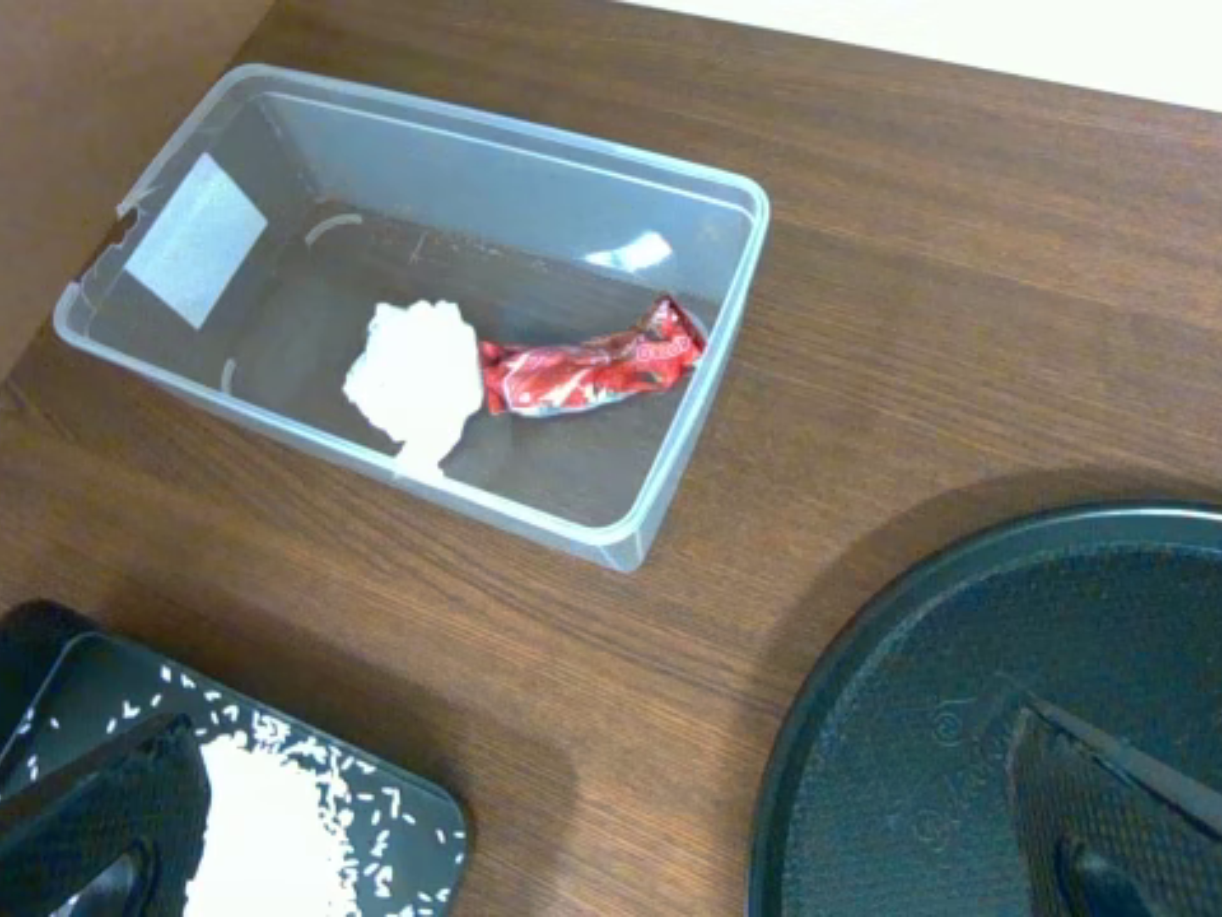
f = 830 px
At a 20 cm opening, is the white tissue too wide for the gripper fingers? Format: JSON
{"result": false}
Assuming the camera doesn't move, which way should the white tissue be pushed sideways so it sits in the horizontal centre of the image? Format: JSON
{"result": "right"}
